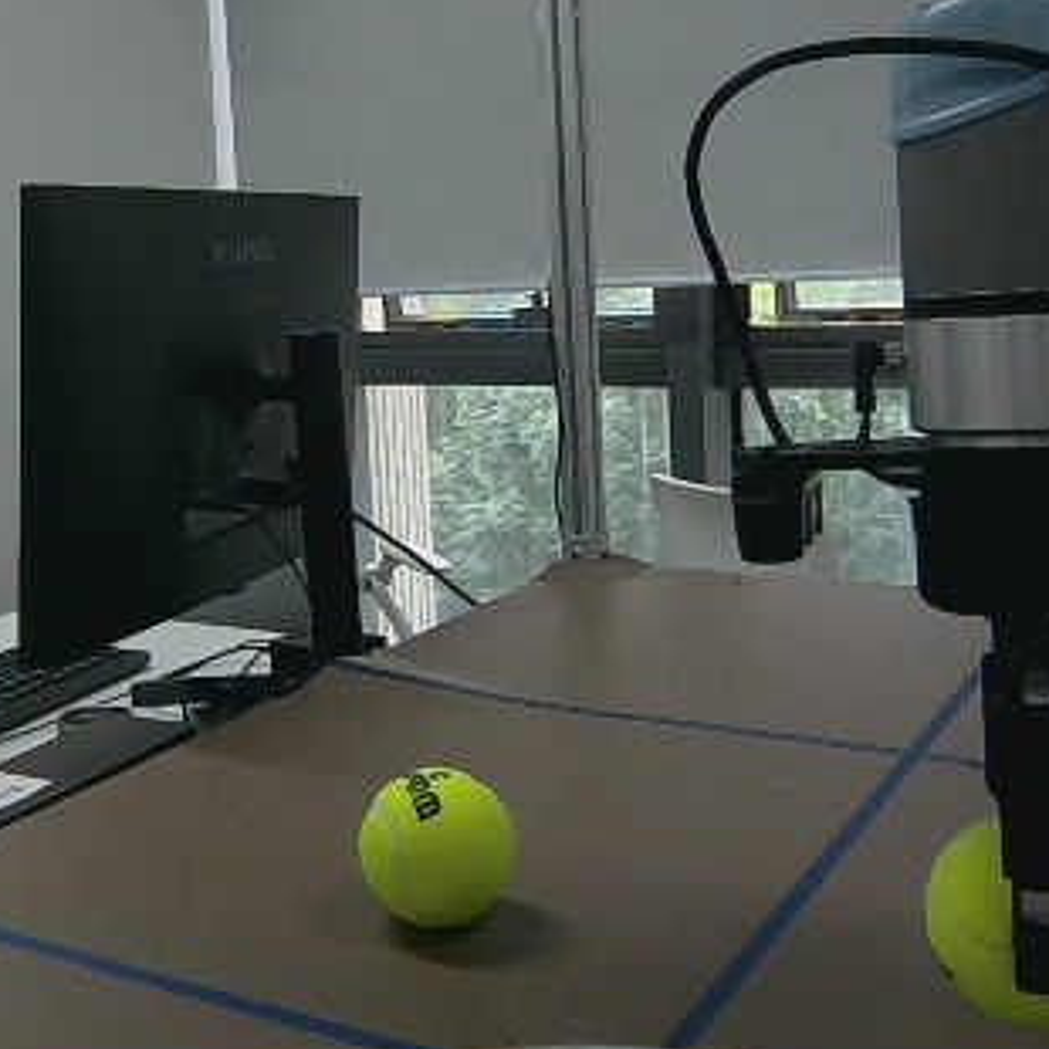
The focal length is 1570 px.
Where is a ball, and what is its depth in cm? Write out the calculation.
Pixel: (434, 840)
Edges: (360, 847), (516, 847)
Size in the image = 516 - 360 = 156 px
True size ~ 6.8 cm
Depth = focal length * true size / size in the image = 1570 * 6.8 / 156 = 68.4 cm
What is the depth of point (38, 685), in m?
1.397
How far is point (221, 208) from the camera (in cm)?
121.1
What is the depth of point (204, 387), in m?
1.189
